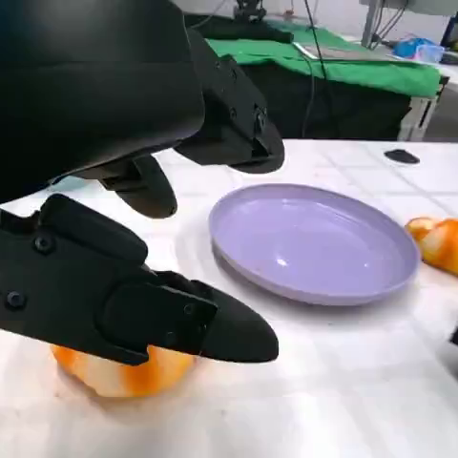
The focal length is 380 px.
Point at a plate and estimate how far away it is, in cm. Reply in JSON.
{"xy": [313, 245], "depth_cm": 37.7}
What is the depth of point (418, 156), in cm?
65.1
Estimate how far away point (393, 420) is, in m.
0.219
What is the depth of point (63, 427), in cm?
20.2
